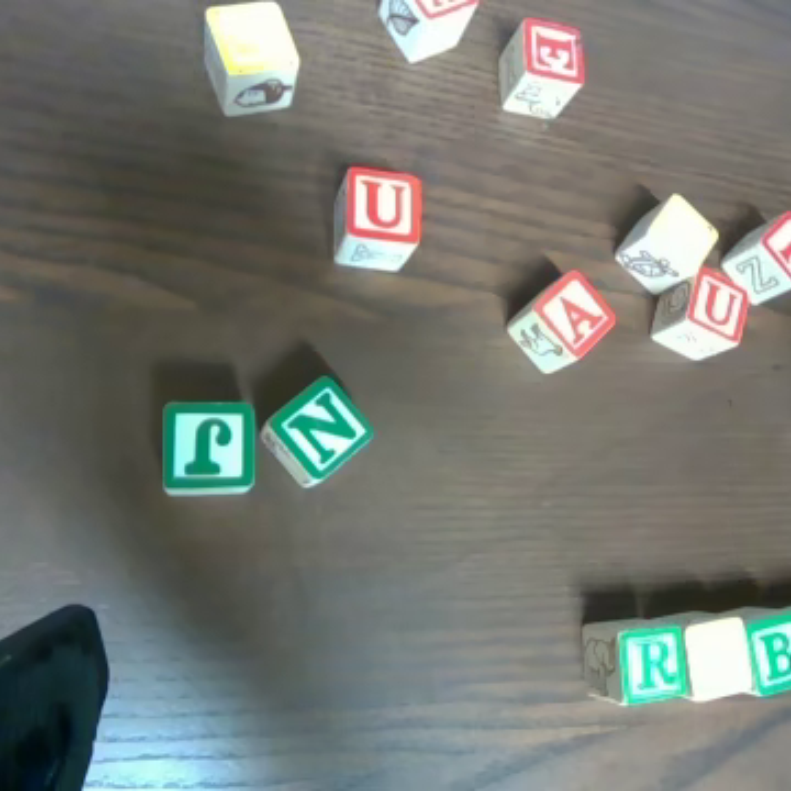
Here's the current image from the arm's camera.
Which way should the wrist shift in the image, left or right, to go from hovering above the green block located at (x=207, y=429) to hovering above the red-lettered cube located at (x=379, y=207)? right
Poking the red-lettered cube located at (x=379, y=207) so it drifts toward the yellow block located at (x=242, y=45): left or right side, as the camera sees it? right
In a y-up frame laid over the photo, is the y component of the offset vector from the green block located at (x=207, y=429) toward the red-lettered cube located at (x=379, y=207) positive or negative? positive
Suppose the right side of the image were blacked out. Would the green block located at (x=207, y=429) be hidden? no
